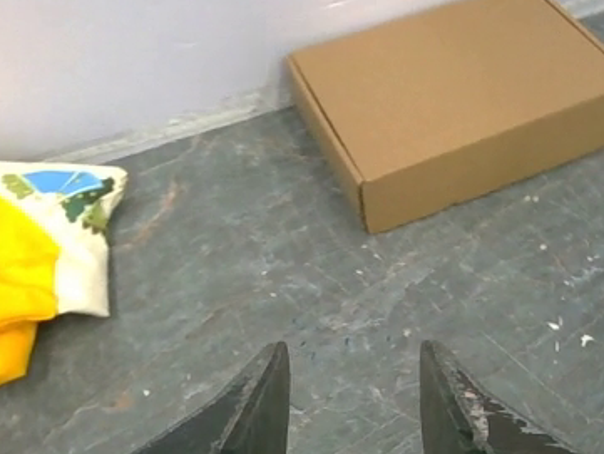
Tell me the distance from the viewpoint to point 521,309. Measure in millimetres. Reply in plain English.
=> From the viewpoint of this photo, point 521,309 is 489 mm away.
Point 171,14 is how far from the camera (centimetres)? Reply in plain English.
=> The camera is separated from point 171,14 by 58.5 cm.
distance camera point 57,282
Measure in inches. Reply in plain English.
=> Point 57,282 sits 20.2 in from the camera.
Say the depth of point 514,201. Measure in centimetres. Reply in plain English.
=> The camera sees point 514,201 at a depth of 55.6 cm.
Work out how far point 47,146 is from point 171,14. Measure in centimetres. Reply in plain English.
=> The distance of point 47,146 from point 171,14 is about 17.7 cm.
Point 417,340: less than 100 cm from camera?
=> Yes.
